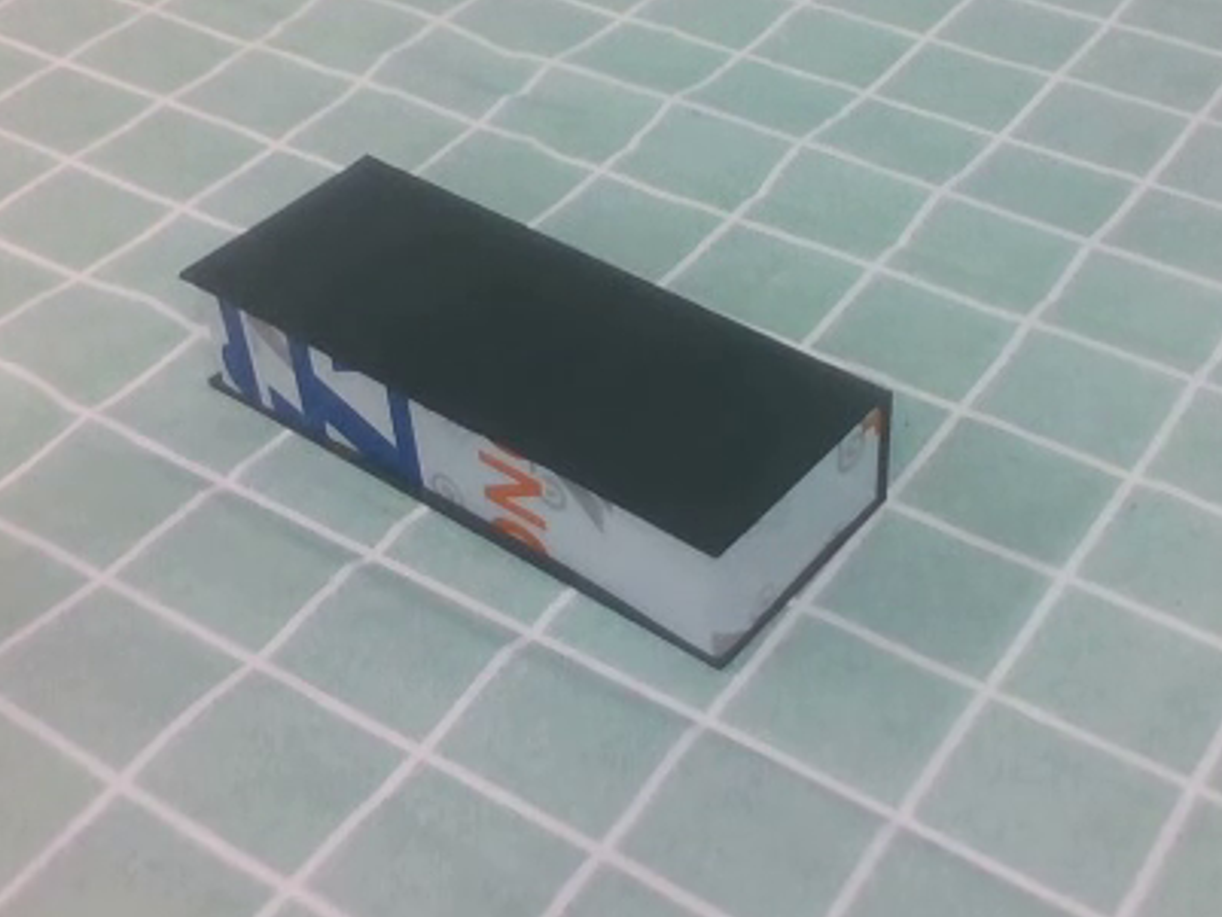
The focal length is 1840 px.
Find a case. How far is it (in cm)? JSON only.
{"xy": [534, 403], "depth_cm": 43.2}
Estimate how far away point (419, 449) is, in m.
0.446
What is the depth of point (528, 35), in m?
0.636
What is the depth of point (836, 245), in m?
0.543
